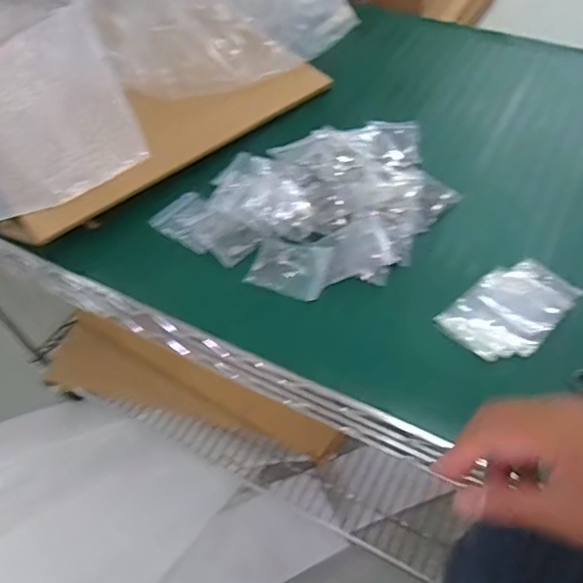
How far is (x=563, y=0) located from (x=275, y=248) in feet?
5.91

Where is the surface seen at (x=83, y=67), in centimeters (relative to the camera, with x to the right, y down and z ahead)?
(-21.6, -23.2, 57.5)

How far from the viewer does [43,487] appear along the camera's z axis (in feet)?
3.31

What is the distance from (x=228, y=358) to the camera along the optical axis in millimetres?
494

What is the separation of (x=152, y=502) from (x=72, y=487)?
15.6cm

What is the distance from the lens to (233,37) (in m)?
0.68

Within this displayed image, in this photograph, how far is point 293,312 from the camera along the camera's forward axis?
0.50 m

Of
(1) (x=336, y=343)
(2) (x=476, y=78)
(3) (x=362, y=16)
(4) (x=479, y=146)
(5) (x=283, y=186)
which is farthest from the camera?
(3) (x=362, y=16)

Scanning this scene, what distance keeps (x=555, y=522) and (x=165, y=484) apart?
0.94 meters

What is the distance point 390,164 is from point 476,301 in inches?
7.37

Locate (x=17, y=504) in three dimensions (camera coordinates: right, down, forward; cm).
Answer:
(-50.7, 39.6, 98.4)

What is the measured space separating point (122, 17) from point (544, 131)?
0.51 metres

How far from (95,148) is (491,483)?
490 mm

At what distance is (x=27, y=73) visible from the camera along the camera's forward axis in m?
0.59

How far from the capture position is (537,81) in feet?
2.23

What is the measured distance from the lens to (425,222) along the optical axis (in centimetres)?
53.6

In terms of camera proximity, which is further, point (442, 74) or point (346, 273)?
point (442, 74)

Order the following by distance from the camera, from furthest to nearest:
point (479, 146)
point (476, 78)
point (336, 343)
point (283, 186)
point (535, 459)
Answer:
point (476, 78), point (479, 146), point (283, 186), point (336, 343), point (535, 459)

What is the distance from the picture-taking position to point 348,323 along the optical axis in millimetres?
495

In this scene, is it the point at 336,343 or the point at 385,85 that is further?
the point at 385,85

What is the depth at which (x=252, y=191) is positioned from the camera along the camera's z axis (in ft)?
1.85

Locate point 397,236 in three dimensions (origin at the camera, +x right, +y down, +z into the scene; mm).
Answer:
(104, -53, 514)

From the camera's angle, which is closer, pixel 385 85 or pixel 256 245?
pixel 256 245
